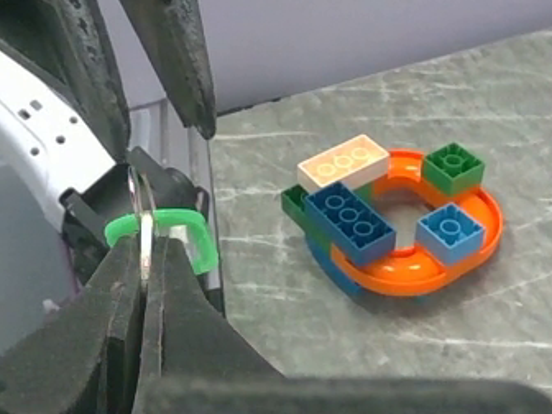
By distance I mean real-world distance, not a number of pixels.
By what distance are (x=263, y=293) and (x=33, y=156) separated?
8.32 inches

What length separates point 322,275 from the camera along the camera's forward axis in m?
0.563

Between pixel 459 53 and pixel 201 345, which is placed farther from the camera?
pixel 459 53

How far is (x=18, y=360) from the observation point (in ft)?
0.265

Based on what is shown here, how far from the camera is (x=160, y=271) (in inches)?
4.69

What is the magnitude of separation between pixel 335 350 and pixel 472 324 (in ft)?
0.305

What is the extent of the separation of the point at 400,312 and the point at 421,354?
36 millimetres

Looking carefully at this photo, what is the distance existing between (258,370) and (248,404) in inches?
1.93

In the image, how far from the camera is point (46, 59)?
0.169 m

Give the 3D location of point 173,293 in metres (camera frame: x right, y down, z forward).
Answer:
(-0.016, 0.013, 0.107)

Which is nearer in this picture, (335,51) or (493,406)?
(493,406)

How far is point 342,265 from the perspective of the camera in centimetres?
52.3

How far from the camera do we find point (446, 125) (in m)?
0.657

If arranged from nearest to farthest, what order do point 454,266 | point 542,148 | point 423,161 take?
1. point 454,266
2. point 423,161
3. point 542,148

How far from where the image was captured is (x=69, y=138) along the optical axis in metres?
0.456

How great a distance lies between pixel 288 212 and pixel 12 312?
251mm

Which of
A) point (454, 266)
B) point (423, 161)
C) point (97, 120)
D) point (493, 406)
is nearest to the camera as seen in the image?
point (493, 406)

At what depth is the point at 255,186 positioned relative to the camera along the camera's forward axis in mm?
652

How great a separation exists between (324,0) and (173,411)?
2.362 ft

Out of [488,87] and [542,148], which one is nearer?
[542,148]

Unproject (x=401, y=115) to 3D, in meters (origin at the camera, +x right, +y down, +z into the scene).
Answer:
(0.113, -0.085, 0.678)

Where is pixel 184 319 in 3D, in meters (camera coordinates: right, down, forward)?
(-0.013, 0.015, 0.097)

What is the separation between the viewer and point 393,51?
76.6cm
